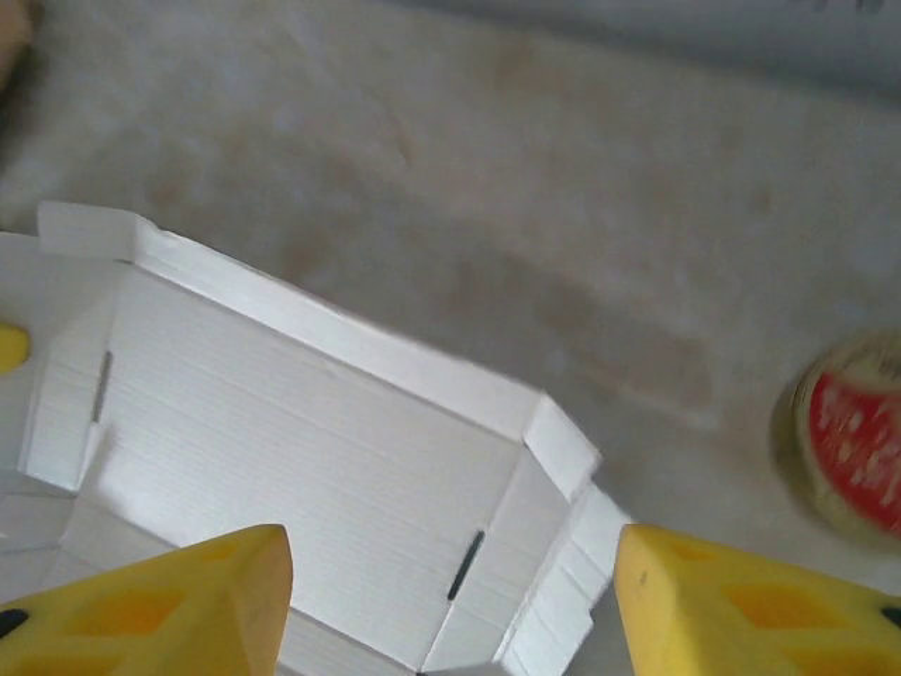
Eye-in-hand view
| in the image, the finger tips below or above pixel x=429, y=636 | above |
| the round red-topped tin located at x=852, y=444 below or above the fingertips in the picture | above |
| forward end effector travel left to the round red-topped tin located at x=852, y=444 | 118 mm |
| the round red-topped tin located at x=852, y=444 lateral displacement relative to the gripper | 168 mm right |
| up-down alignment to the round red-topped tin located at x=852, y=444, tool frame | 65 mm down |
